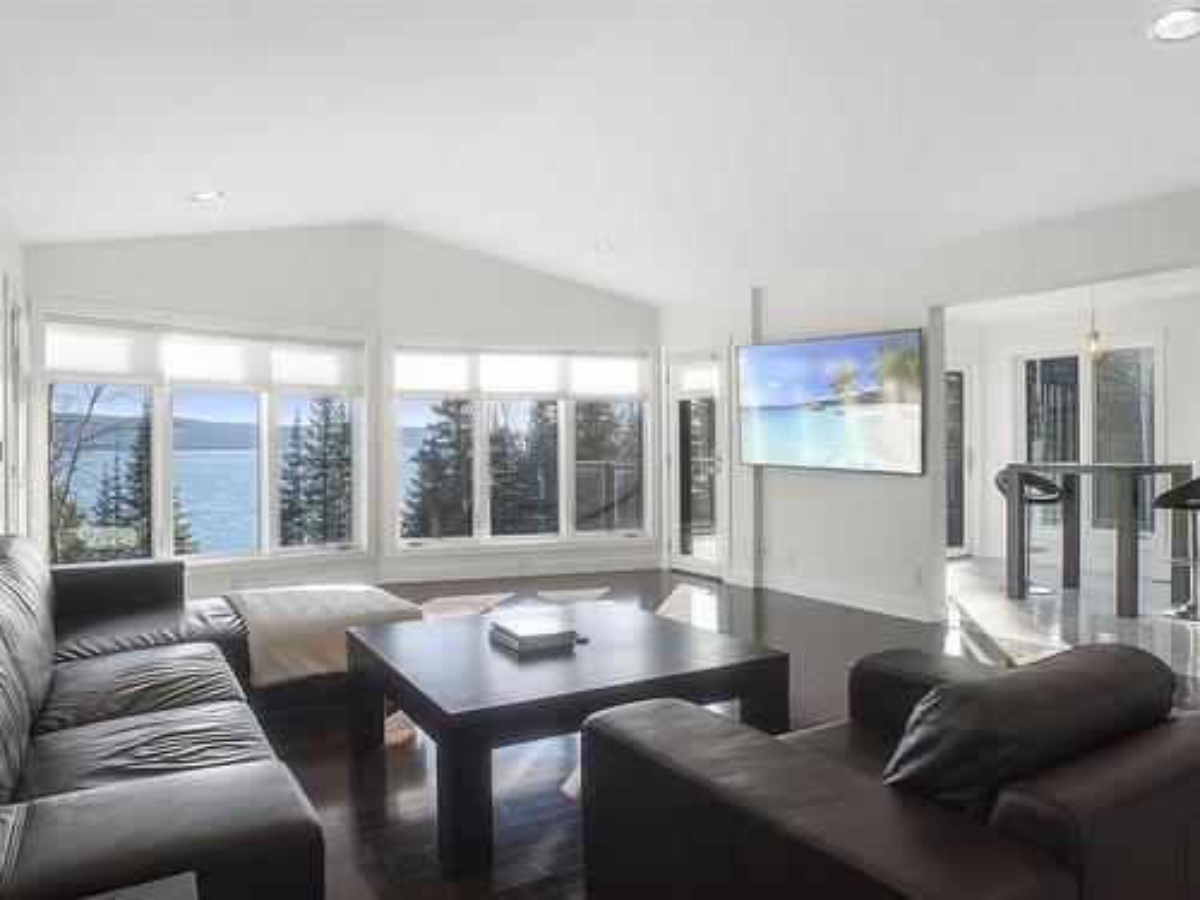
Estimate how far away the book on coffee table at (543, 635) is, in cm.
302.9
